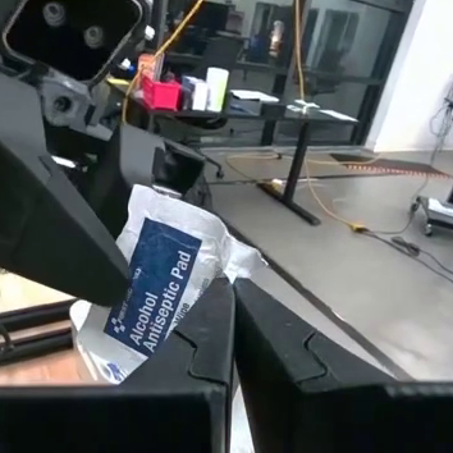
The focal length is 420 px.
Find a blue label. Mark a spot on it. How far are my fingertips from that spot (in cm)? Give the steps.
Where the fingertips would meet: pixel (237, 292), depth ≈ 10.9 cm
Blue label: pixel (140, 320), depth ≈ 11.7 cm
Forward = object depth - fingertip depth = 11.7 - 10.9 = 0.8 cm
Right of the fingertips ≈ -2.7 cm
Down from the fingertips ≈ 0.9 cm
Straight-line distance = √(forward² + right² + down²) = √(0.8² + (-2.7)² + 0.9²) = 3.0 cm
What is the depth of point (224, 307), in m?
0.086
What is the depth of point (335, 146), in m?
5.033
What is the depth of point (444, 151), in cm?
473.0
